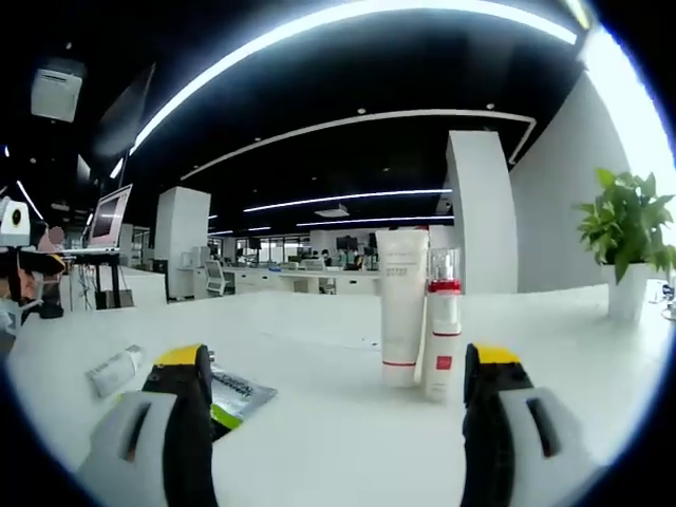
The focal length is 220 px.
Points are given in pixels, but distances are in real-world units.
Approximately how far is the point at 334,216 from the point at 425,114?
9.596 feet

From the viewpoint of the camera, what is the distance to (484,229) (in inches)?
87.33

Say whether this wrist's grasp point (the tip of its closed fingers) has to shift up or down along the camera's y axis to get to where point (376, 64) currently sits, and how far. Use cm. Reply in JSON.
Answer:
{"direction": "up", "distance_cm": 190.6}

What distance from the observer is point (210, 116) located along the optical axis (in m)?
2.194

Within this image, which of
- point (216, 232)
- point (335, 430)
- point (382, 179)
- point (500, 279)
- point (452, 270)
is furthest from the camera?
point (216, 232)

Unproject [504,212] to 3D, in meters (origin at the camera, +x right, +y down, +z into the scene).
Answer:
(2.059, -0.485, 2.131)

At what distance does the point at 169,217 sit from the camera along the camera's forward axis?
12.302 ft

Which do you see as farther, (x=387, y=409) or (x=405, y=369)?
(x=405, y=369)

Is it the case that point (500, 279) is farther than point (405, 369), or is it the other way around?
point (500, 279)

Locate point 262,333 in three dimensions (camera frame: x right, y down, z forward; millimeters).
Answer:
(-158, 173, 435)

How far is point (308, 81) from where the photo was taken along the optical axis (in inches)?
72.87

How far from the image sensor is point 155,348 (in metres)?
0.261

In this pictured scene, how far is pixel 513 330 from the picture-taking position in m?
0.344

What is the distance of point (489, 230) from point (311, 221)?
358.5 cm

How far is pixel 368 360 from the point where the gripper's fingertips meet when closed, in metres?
0.219

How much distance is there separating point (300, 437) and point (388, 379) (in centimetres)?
12.8

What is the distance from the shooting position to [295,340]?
1.326 ft

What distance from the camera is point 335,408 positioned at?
18.9 cm

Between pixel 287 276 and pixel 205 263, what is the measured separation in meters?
1.652

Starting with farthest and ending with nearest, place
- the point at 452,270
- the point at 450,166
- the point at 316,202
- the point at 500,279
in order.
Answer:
the point at 316,202
the point at 450,166
the point at 500,279
the point at 452,270

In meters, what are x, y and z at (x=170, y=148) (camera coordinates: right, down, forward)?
(-2.777, -1.741, 2.646)

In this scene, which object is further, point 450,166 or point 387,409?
point 450,166

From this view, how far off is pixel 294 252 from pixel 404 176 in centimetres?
284.1

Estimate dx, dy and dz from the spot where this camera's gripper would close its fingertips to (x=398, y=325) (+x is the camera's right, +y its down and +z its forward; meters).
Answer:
(0.057, 0.025, 0.100)

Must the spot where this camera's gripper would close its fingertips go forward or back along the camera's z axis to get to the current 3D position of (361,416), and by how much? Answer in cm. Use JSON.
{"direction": "forward", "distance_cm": 4.5}

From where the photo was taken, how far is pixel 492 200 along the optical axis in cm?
217.6

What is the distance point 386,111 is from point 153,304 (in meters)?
3.307
